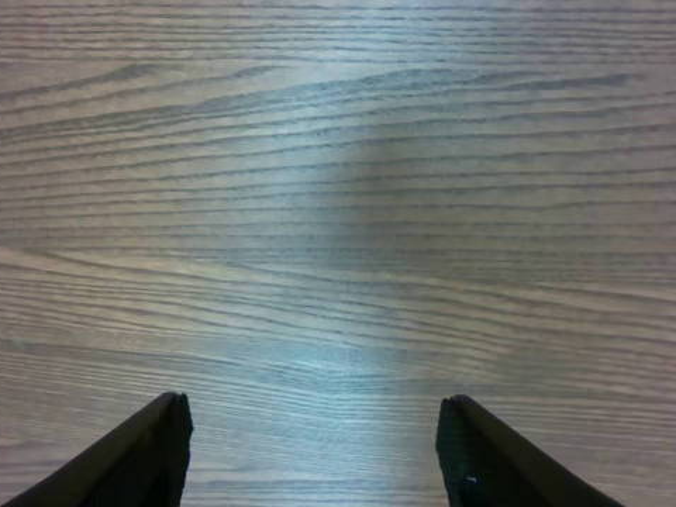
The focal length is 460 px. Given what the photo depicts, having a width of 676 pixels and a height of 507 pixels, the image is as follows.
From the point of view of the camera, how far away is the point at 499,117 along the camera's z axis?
25.5 cm

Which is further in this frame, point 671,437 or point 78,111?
point 671,437

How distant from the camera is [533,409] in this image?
1.014 feet

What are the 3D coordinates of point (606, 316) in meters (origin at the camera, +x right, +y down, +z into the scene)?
(0.162, 0.038, 0.285)

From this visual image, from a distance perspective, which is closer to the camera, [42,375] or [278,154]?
[278,154]

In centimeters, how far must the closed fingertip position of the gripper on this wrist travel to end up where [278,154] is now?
20.0

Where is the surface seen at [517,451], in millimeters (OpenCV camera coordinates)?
(26, 29, 68)

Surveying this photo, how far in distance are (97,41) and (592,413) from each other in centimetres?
38.4

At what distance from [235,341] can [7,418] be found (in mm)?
209

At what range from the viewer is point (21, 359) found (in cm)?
32.8

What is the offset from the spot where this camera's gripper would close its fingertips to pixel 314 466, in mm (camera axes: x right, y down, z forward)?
(-12, 123, 242)

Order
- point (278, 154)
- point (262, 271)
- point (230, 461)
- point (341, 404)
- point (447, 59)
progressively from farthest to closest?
1. point (230, 461)
2. point (341, 404)
3. point (262, 271)
4. point (278, 154)
5. point (447, 59)

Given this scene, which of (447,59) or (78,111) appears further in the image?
(78,111)

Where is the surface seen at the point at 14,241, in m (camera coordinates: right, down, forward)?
(-0.221, -0.008, 0.299)

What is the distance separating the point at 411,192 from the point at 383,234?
0.03m

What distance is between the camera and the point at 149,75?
26.0 cm

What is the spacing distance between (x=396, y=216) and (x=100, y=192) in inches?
7.39

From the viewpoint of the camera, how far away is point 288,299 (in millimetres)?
297

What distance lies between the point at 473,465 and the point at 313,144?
0.22 m

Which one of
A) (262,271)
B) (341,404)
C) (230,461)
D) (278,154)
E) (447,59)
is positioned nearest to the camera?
(447,59)

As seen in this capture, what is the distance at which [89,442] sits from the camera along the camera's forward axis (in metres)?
0.35

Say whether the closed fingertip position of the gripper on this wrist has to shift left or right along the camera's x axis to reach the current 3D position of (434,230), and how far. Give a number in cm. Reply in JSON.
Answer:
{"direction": "right", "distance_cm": 6.3}

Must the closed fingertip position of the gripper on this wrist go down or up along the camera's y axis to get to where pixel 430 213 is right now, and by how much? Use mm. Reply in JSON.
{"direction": "up", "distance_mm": 58}

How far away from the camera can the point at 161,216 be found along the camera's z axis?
28.6cm

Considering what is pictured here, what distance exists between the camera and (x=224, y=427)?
33.2cm

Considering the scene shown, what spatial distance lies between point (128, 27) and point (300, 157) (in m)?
0.12

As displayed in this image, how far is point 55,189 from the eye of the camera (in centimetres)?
28.5
